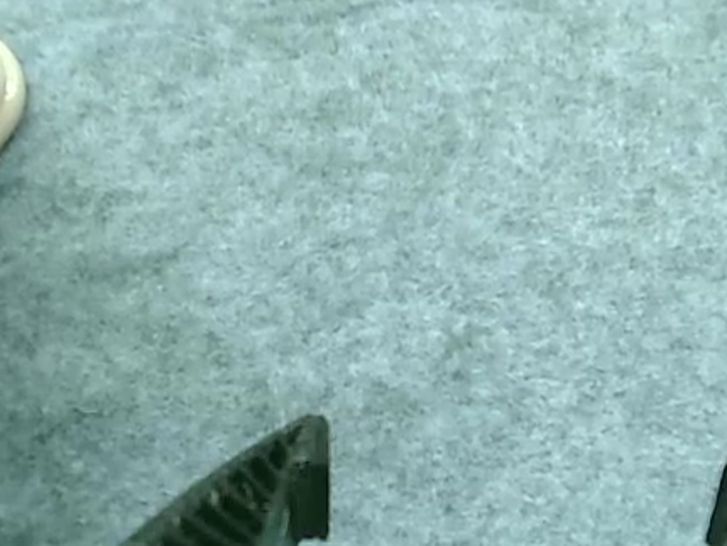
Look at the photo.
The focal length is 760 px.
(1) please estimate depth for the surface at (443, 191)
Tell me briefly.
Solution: Maybe 7.1 in.
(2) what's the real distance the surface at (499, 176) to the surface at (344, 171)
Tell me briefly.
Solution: They're about 1.5 in apart.
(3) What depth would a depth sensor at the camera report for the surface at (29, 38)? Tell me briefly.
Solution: Roughly 7.4 in from the viewpoint.
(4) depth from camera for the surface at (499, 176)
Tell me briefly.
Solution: 7.2 in or so.
